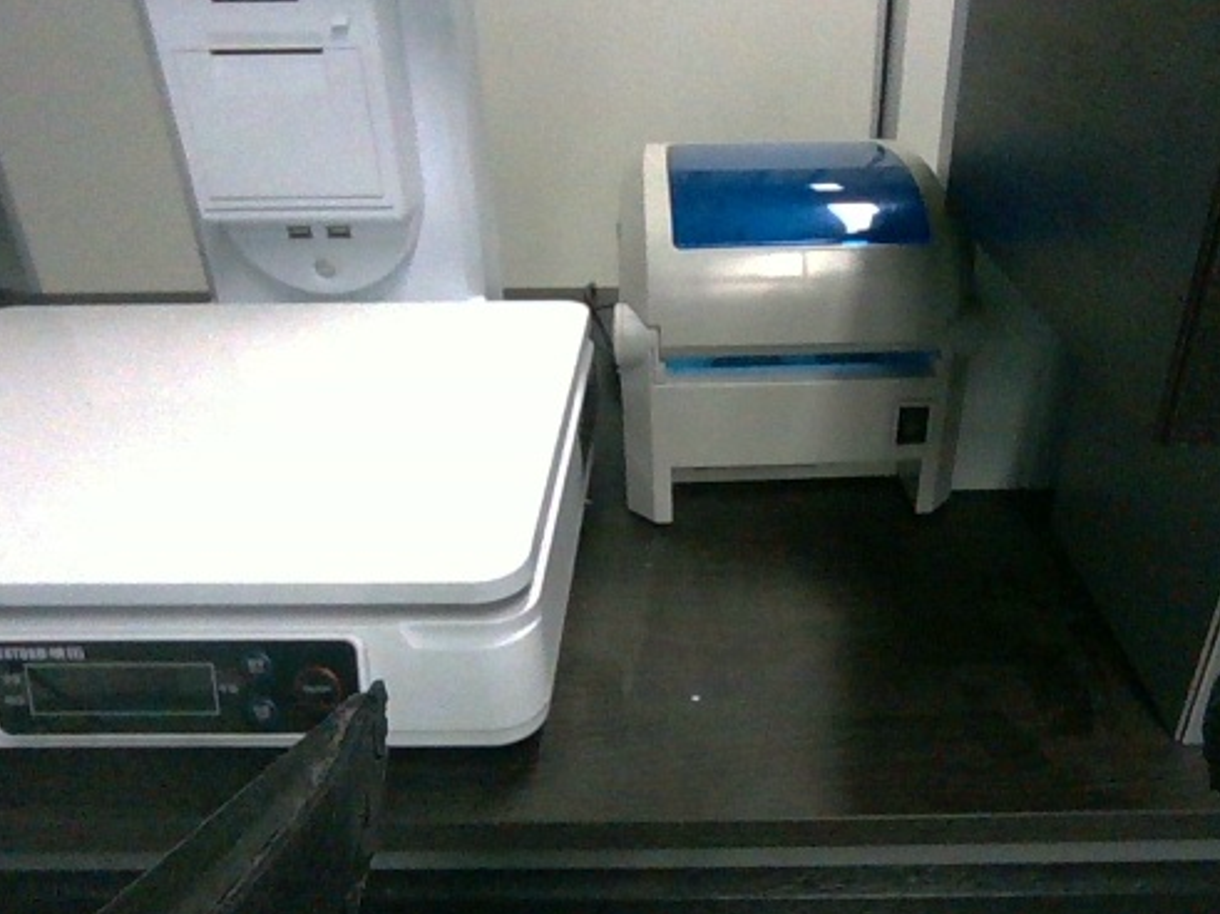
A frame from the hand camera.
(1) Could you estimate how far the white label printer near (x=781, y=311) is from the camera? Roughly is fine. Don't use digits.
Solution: Nineteen inches
